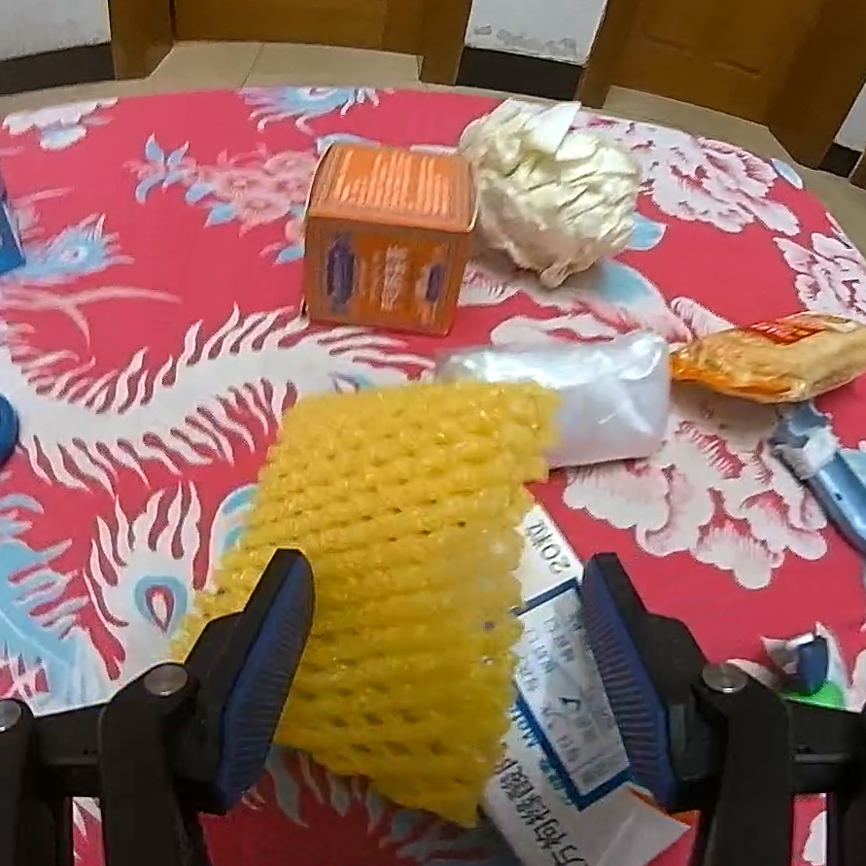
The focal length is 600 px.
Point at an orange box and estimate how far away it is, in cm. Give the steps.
Position in the image: (390, 244)
Edge pixels: (304, 228), (471, 248)
Size in the image = sqrt((471 - 304)^2 + (248 - 228)^2) = 168 px
Physical size: about 4.8 cm
Depth = focal length * physical size / size in the image = 600 * 4.8 / 168 = 17.1 cm
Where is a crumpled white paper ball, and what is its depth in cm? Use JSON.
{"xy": [550, 195], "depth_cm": 18.8}
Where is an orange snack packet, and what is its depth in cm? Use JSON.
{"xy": [774, 356], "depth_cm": 17.5}
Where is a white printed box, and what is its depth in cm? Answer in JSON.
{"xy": [579, 769], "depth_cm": 10.8}
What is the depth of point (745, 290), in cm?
24.7
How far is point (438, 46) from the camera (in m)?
1.401
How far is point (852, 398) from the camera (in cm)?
22.0
